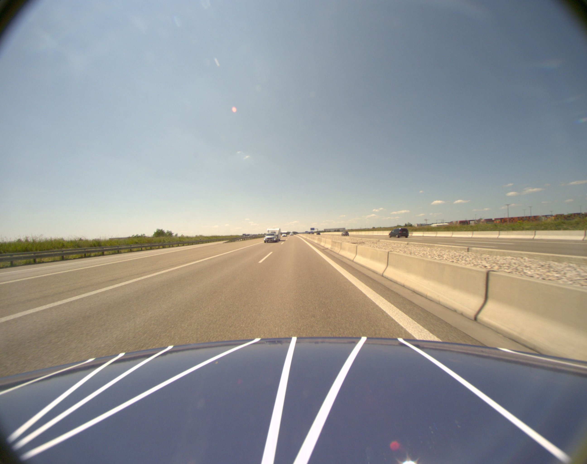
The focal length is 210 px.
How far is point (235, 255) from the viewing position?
15.8m

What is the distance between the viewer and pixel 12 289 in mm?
6952

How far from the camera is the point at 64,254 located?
17431mm

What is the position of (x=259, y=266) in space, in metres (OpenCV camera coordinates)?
(-1.78, 1.61, 10.32)

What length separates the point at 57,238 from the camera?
20.7 meters

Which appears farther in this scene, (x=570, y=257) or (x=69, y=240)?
(x=69, y=240)

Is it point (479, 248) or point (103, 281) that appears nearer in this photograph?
point (103, 281)

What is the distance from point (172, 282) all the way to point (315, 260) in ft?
23.3

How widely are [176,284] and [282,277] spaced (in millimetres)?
3630

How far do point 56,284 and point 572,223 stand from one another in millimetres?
38563

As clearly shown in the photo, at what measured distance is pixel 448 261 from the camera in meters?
5.44

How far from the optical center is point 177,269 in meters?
10.1

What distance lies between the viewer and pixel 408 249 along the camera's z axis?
9272mm

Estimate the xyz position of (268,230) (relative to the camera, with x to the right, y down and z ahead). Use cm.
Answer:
(-496, -77, 3961)

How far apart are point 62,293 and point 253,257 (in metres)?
9.03

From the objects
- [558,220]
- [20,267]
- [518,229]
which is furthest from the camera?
[518,229]

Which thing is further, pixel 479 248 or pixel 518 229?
pixel 518 229

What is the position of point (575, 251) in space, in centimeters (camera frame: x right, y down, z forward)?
(1613, 97, 1185)

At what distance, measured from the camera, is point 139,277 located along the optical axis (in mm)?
8357

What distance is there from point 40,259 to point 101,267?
938cm

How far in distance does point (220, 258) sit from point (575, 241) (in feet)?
94.0

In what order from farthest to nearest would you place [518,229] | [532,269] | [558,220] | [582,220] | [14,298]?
[518,229] → [558,220] → [582,220] → [14,298] → [532,269]

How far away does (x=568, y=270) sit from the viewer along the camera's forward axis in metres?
4.09
